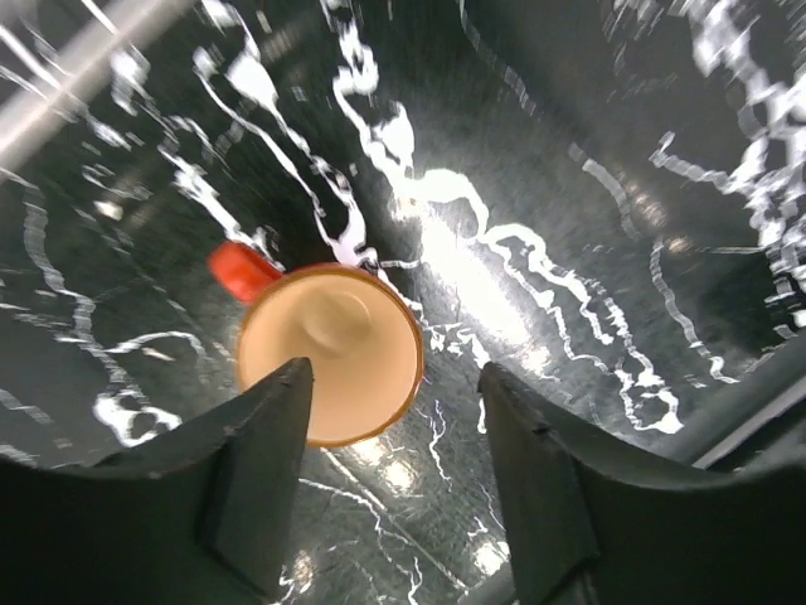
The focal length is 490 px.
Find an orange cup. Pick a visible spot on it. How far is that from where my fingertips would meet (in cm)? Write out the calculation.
Where the fingertips would meet: at (398, 371), depth ≈ 14.9 cm
Orange cup: at (329, 314), depth ≈ 16.6 cm
Ahead = object depth − fingertip depth = 16.6 − 14.9 = 1.7 cm
Right of the fingertips ≈ -2.4 cm
Down from the fingertips ≈ -1.7 cm
Distance = √(ahead² + right² + down²) = √(1.7² + (-2.4)² + (-1.7)²) = 3.4 cm
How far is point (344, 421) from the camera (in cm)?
17.3
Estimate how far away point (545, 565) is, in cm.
8.6
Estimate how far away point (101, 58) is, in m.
0.189
